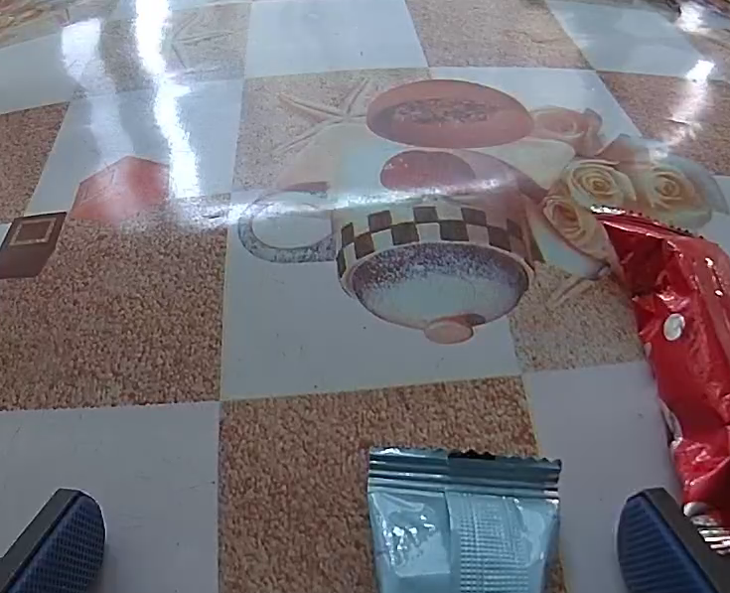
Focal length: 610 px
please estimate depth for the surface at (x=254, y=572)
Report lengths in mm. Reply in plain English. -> It's roughly 103 mm from the lens.
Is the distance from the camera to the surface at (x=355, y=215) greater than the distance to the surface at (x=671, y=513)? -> yes
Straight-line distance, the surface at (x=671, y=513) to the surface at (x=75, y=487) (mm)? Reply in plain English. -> Best guess: 115 mm.
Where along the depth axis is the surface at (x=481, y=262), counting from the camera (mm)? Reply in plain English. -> It's roughly 148 mm from the lens.
